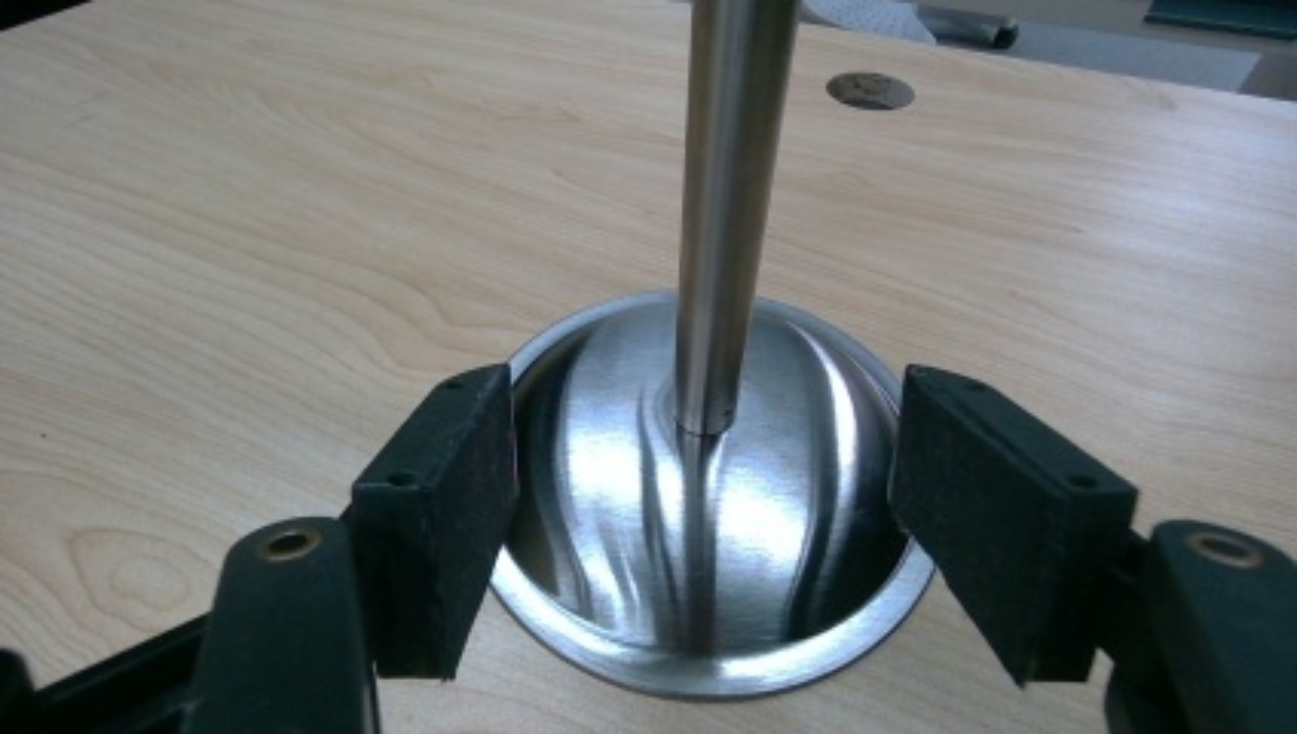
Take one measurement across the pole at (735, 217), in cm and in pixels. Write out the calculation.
Actual size ~ 1.7 cm
Edge pixels: (684, 215), (766, 219)
Apparent size = sqrt((766 - 684)**2 + (219 - 215)**2) = 82 px
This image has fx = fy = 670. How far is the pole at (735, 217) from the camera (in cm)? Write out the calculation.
Distance = focal length * actual size / apparent size = 670 * 1.7 / 82 = 13.9 cm
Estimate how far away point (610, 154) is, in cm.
33.1
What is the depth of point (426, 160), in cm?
32.7
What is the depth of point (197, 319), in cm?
25.0
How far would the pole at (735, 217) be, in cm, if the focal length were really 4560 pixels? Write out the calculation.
Distance = focal length * actual size / apparent size = 4560 * 1.7 / 82 = 94.5 cm
